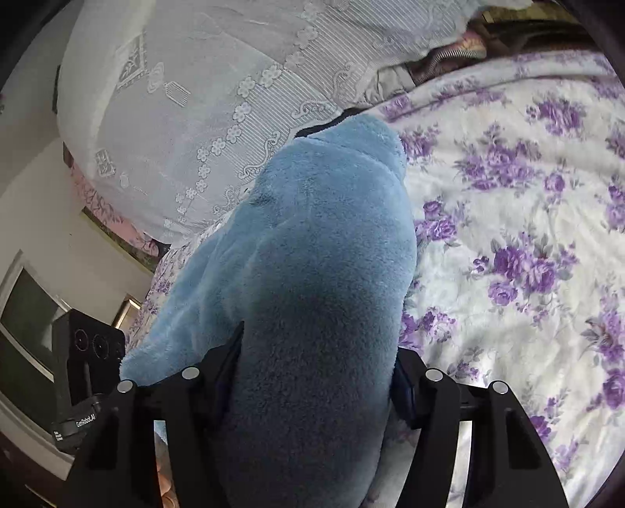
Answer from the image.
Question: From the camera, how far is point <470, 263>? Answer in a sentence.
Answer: From the lens, point <470, 263> is about 0.118m away.

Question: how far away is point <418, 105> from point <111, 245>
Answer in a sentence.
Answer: The straight-line distance between point <111, 245> and point <418, 105> is 1.857m.

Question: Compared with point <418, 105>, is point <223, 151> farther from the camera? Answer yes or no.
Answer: Yes.

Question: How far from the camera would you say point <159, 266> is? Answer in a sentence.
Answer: Looking through the camera, point <159, 266> is about 0.893m away.

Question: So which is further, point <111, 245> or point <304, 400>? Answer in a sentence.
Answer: Comparing how far point <111, 245> and point <304, 400> are from the camera, the farther is point <111, 245>.

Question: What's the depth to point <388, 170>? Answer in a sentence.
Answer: In this image, the depth of point <388, 170> is roughly 0.122m.

